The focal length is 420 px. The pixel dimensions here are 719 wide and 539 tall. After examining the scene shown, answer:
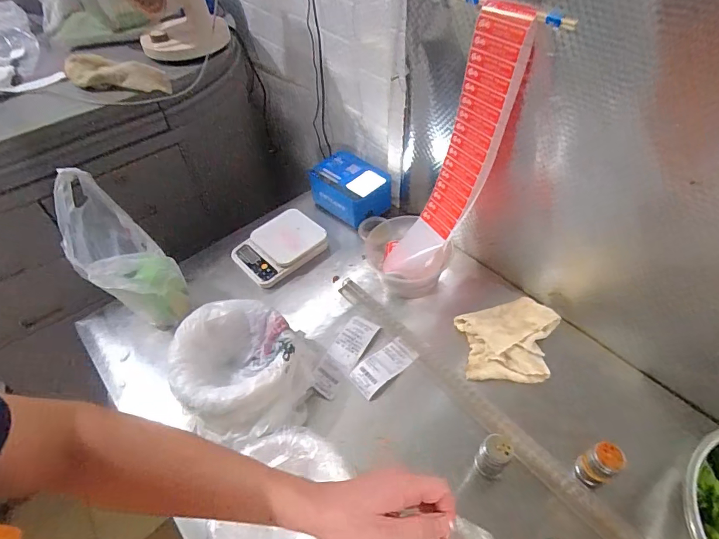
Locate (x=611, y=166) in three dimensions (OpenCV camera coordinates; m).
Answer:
(0.361, -0.147, 0.609)

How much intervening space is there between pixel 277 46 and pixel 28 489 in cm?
104.8

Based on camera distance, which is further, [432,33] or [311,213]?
[311,213]

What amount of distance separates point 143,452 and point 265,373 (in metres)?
0.265

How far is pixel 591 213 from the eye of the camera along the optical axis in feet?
2.201

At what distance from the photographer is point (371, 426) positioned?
2.256 ft

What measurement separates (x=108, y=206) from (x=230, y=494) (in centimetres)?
56.4

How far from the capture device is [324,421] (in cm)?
69.0

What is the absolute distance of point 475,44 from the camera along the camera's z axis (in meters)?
0.592

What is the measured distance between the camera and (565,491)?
0.609 meters

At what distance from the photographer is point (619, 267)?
2.223 feet

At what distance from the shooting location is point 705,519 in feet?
1.781

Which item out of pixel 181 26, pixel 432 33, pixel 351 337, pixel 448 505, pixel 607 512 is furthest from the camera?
pixel 181 26

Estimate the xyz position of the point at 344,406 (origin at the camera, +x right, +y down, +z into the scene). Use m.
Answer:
(-0.026, 0.228, 0.707)

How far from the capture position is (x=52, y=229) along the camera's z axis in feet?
2.748

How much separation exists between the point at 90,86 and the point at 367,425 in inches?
31.36

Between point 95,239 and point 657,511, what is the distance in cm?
101.5

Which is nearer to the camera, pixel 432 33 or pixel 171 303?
pixel 432 33

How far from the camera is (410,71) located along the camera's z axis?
0.751m

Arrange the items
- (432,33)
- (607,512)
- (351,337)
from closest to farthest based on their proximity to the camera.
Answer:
(607,512) < (432,33) < (351,337)

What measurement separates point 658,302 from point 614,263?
0.277 ft

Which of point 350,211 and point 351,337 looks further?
point 350,211

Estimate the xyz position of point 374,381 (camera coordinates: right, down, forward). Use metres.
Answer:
(0.025, 0.189, 0.717)
